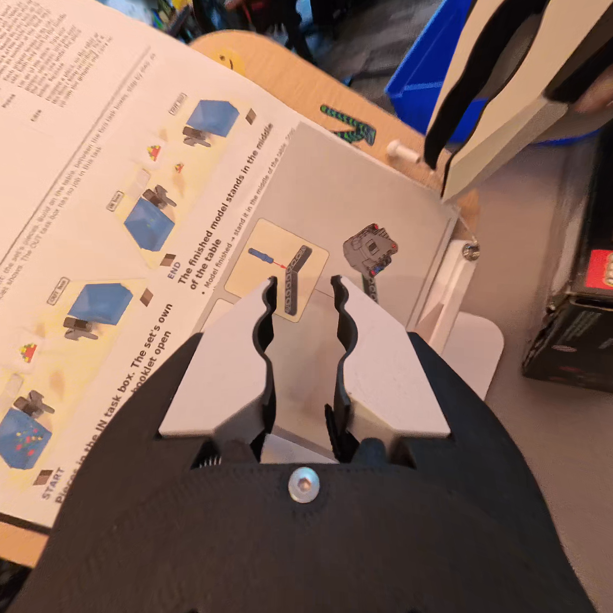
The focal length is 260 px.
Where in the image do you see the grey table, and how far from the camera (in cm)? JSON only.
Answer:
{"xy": [531, 447], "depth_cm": 24.5}

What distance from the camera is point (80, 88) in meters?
0.16

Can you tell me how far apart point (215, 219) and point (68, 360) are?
11.5 cm

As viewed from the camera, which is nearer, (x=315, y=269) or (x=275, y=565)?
(x=275, y=565)

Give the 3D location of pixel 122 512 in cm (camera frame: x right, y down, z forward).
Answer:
(-3.5, 3.9, 4.9)

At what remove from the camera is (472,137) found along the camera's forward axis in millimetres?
125

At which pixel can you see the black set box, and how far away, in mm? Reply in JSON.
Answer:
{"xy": [570, 338], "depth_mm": 154}

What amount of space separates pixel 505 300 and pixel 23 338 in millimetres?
419

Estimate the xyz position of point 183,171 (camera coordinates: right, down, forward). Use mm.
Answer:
(-77, -84, 161)

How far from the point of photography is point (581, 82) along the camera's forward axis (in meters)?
0.09

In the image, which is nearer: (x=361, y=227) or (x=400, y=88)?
(x=361, y=227)

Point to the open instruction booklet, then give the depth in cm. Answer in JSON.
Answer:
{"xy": [348, 186], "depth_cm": 17.4}

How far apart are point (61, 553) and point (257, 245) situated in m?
0.14

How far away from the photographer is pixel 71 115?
6.25 inches

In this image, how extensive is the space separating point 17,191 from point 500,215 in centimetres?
46.5

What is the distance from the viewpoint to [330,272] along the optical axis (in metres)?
0.17

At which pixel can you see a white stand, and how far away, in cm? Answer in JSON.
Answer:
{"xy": [464, 351], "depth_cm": 29.9}

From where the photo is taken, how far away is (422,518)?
4.5 cm

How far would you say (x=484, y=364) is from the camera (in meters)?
0.28

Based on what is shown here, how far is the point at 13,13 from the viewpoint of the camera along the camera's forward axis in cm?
16.9
